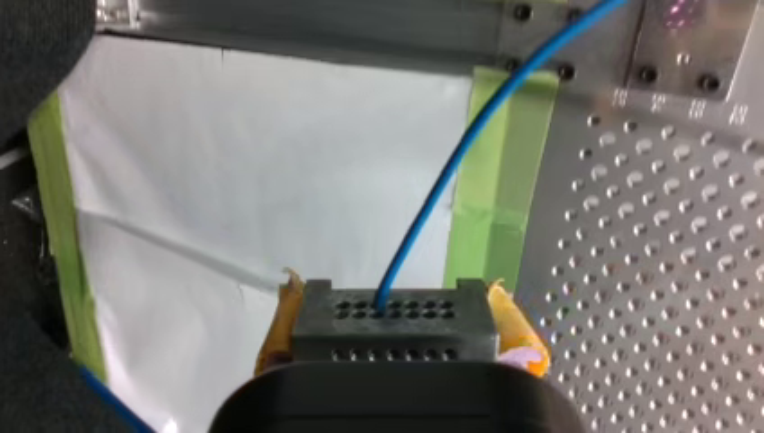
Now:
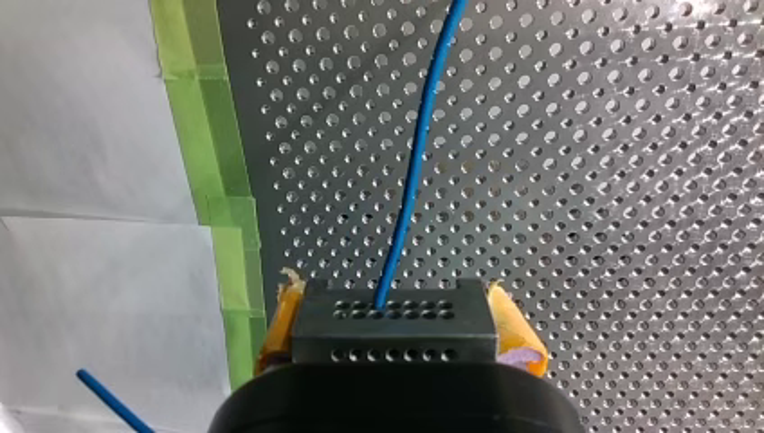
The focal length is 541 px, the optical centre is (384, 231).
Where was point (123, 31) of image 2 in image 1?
[425, 154]
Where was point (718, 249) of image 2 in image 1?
out of view
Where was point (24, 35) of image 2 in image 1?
[319, 128]
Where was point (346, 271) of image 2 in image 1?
out of view
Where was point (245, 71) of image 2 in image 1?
[549, 228]
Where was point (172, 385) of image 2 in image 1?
out of view
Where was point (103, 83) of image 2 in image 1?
[385, 196]
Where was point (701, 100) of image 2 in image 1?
out of view
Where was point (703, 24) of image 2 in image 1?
out of view
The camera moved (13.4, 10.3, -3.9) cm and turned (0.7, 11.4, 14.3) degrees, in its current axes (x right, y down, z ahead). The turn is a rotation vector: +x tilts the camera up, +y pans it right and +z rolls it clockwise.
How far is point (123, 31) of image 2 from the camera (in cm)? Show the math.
Same point in image 1: (425, 154)
Lens distortion: small
With the camera's turn undone = (425, 154) rotated by (-0.7, -11.4, -14.3) degrees = (298, 166)
Parallax in x = 298 − 123 = 175 px
Pixels from centre = 298 − 384 = -86 px
Depth = (focal length × move right − pixels from centre × move ahead) ÷ parallax = (541 × 13.4 − (-86) × (-3.9)) ÷ 175 = (7249.4 − 335.4) ÷ 175 = 6914 ÷ 175 = 39.5 cm
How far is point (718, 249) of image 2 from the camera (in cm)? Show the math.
Same point in image 1: out of view, so can't triangulate
Depth by eye ≈ 41.6 cm
